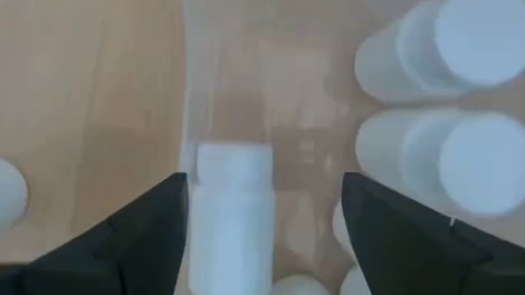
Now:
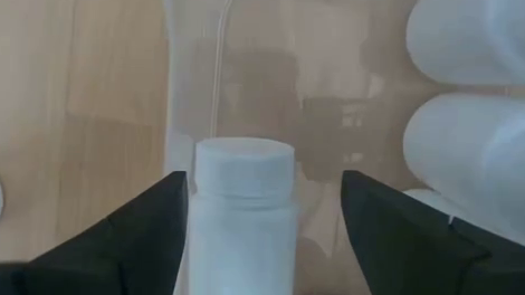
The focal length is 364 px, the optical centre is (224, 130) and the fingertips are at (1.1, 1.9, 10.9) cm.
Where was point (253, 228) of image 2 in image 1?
[244, 208]
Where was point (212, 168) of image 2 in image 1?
[212, 161]
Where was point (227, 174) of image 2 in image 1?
[224, 165]
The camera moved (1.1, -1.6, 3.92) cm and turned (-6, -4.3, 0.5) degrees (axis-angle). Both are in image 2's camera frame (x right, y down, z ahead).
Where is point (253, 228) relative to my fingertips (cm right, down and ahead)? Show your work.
In image 1: (244, 208)
Lens distortion: small
Corrected for the turn = (244, 208) rotated by (6, 4.3, -0.5) degrees = (272, 169)
Parallax in y = 169 - 228 = -59 px
Pixels from centre = 169 - 130 = 39 px
Depth = (focal length · move down - pixels from centre · move ahead) / parallax = (364 · (-1.6) - 39 · 3.92) / (-59) = (-582.4 - 152.88) / (-59) = -735.28 / (-59) = 12.5 cm
Right of the camera = (x - centre x) · depth / focal length = (253 - 224) · 12.5 / 364 = 1.0 cm
Down from the camera = (y - centre y) · depth / focal length = (228 - 130) · 12.5 / 364 = 3.4 cm
From the fingertips = (right, down, depth) - fingertips = (1.0, 3.4, 12.5) - (1.1, 1.9, 10.9) = (-0.1, 1.5, 1.6) cm
Between the fingers? no
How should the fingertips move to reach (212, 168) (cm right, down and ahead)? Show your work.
In image 1: (212, 161)
Lens distortion: small
Corrected for the turn = (212, 161) rotated by (6, 4.3, -0.5) degrees = (239, 123)
Parallax in y = 123 - 168 = -45 px
Pixels from centre = 123 - 130 = -7 px
Depth = (focal length · move down - pixels from centre · move ahead) / parallax = (364 · (-1.6) - (-7) · 3.92) / (-45) = (-582.4 - (-27.44)) / (-45) = -554.96 / (-45) = 12.3 cm
Right of the camera = (x - centre x) · depth / focal length = (212 - 224) · 12.3 / 364 = -0.4 cm
Down from the camera = (y - centre y) · depth / focal length = (168 - 130) · 12.3 / 364 = 1.3 cm
From the fingertips = (right, down, depth) - fingertips = (-0.4, 1.3, 12.3) - (1.1, 1.9, 10.9) = (-1.5, -0.6, 1.4) cm
Between the fingers? maybe
